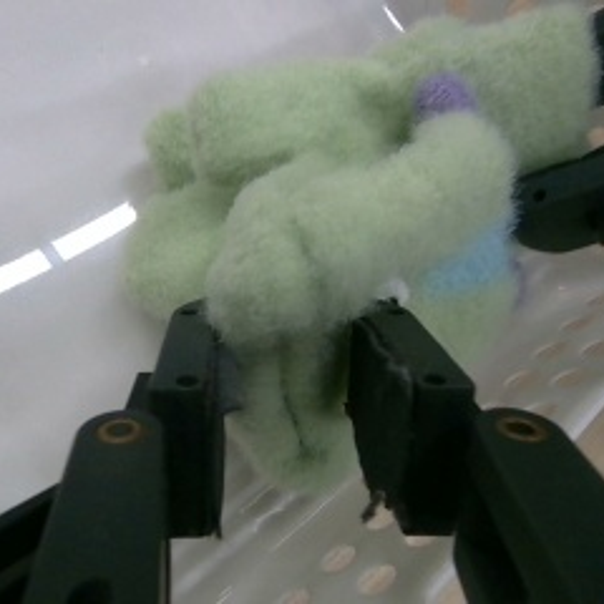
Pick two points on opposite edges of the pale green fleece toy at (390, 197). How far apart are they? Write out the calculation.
Actual size ≈ 6.8 cm
Endpoints: (296, 65), (492, 339)
Size in pixels = √((492 − 296)² + (339 − 65)²) = 337 px
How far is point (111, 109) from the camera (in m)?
0.156
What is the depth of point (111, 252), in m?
0.149
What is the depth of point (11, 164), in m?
0.144
